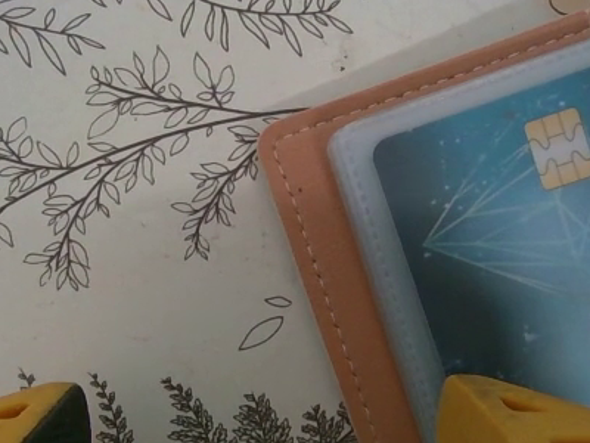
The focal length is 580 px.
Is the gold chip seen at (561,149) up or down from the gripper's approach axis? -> up
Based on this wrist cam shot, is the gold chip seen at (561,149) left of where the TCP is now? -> no
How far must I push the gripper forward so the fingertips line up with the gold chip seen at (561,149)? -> roughly 0.017 m
